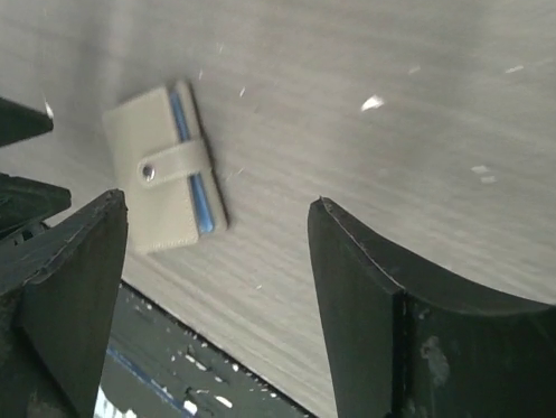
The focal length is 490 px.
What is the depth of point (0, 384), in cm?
6.6
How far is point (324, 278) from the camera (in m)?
0.121
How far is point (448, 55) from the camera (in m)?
0.238
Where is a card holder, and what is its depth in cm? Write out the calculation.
Position in the image: (152, 127)
Opposite edges: (141, 96), (182, 245)
Apparent span = √((182 − 141)² + (245 − 96)²) = 155 px
Actual span ≈ 10.4 cm
Distance = focal length × actual span ÷ apparent span = 490 × 10.4 ÷ 155 = 32.9 cm
